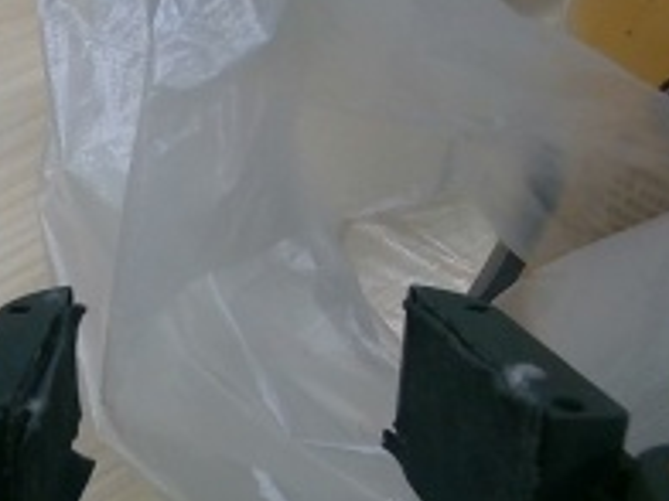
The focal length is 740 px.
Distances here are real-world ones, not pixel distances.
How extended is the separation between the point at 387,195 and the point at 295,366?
9.1 cm

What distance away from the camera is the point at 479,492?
83 millimetres

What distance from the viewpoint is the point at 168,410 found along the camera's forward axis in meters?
0.168

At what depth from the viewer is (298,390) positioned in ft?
0.573

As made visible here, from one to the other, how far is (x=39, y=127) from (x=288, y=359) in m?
0.149

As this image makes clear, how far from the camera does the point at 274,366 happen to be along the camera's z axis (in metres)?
0.178

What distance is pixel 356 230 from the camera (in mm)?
245

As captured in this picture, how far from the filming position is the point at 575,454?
0.243 feet

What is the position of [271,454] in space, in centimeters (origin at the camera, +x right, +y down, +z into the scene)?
(-1.4, 4.6, 16.6)

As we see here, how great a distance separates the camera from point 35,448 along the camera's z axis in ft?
0.239

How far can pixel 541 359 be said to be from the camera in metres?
0.085

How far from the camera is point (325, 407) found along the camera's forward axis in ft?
0.572

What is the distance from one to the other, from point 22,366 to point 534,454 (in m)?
0.053

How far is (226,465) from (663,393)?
99 mm

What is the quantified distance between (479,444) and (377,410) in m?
0.098

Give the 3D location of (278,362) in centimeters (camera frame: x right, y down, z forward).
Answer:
(-1.4, 2.7, 17.8)

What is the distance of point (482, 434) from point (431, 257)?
0.525 ft

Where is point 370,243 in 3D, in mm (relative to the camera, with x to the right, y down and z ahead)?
(10, -2, 242)
